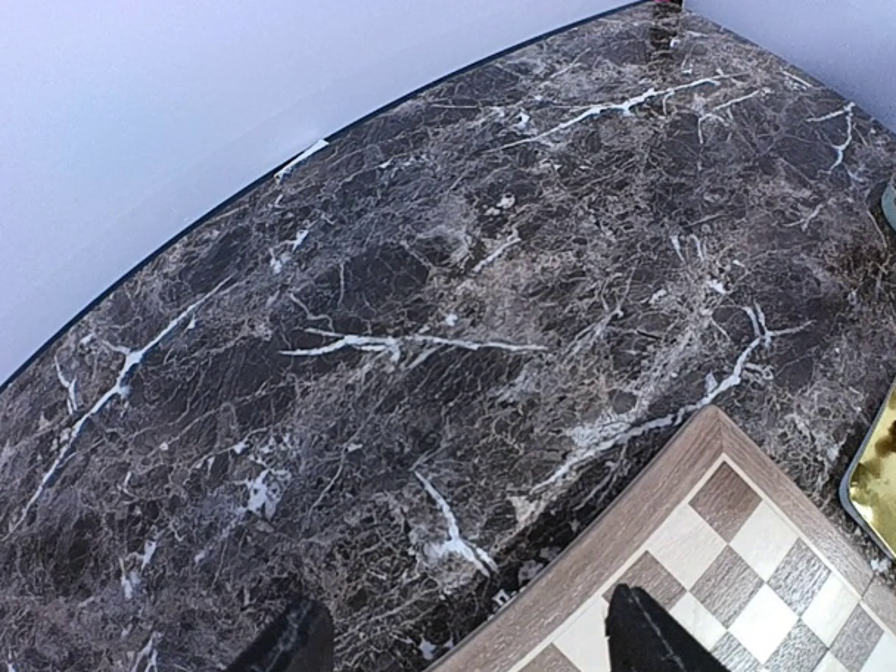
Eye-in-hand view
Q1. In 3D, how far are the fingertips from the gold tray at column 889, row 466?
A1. 312 mm

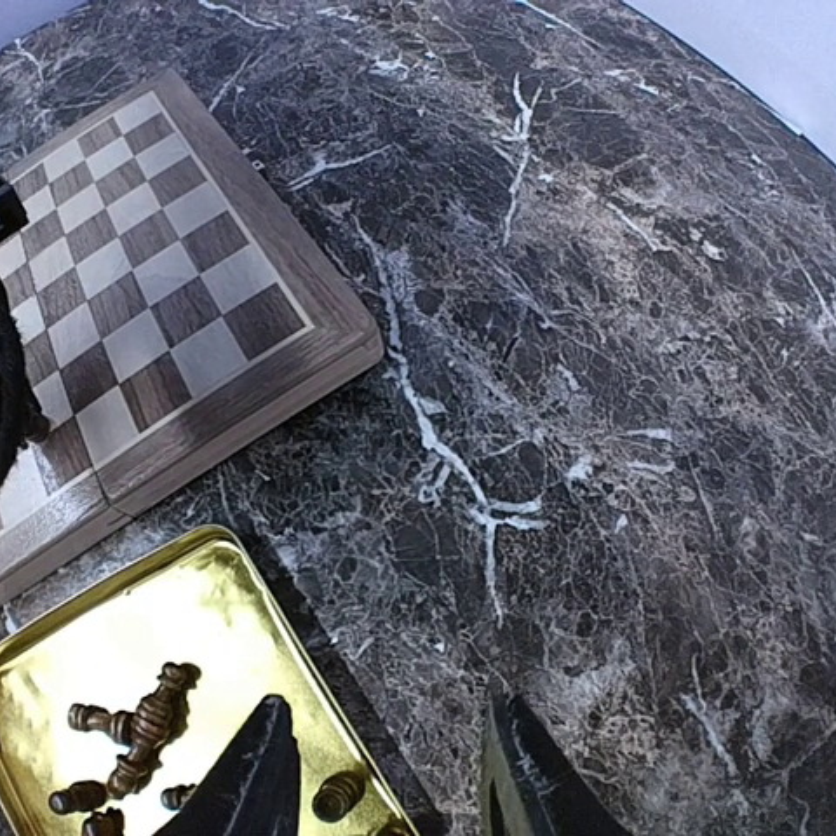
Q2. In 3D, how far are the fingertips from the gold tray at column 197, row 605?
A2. 178 mm

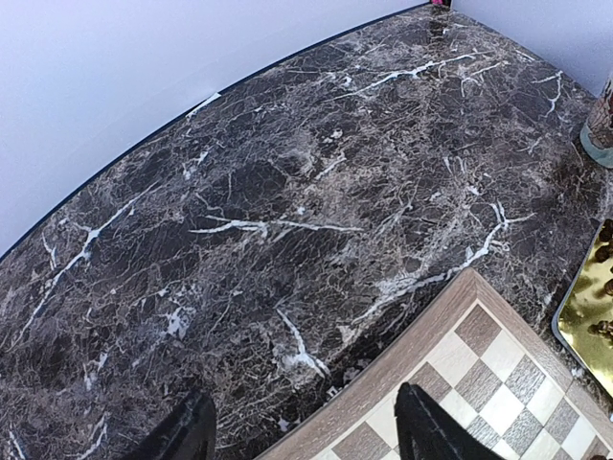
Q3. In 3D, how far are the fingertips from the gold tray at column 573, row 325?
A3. 295 mm

